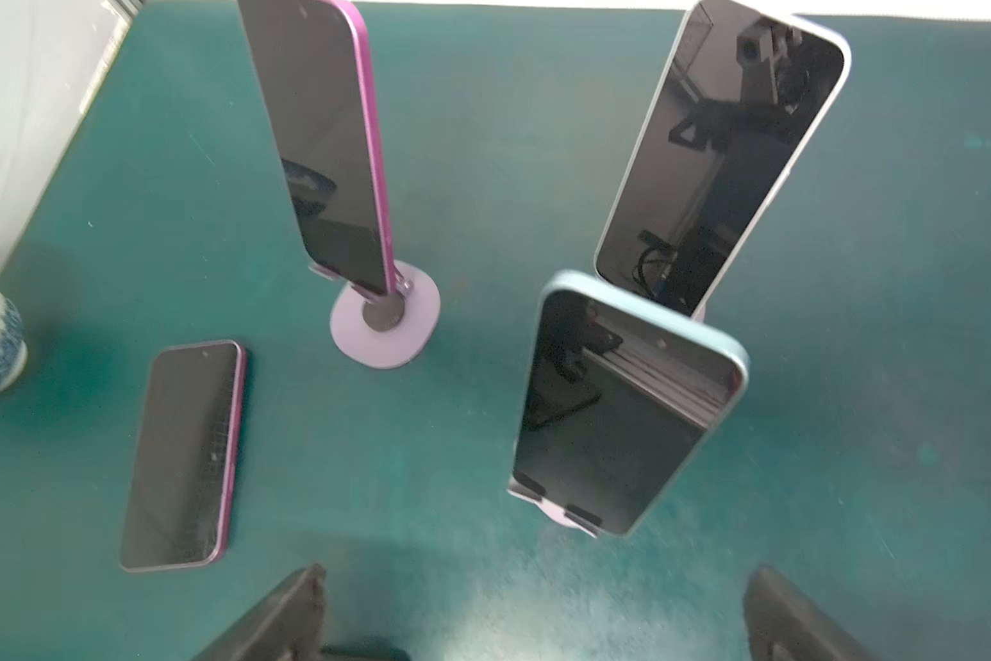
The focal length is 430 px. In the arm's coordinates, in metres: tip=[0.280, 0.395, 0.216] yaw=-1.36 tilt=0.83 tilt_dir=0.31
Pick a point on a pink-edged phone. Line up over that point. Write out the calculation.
Pink-edged phone: pixel (325, 142)
Going straight down, the gripper lands at: (562, 547)
Gap right in the picture: about -0.113 m
Gap up in the picture: about 0.182 m
Picture right, in the arm's axes = (cos(yaw), sin(yaw)) = (cos(-1.36), sin(-1.36)) = (0.209, -0.978)
Picture up, in the arm's axes = (-sin(yaw), cos(yaw)) = (0.978, 0.209)
Move = gap right * picture right + gap up * picture up = -0.113 * (0.209, -0.978) + 0.182 * (0.978, 0.209) = (0.154, 0.149) m
Target = tip + move = (0.280, 0.395) + (0.154, 0.149) = (0.434, 0.544) m
Length of the move = sqrt(0.154^2 + 0.149^2) = 0.214 m
Lined up already (within 0.02 m)? 0.214 >= 0.02, so no
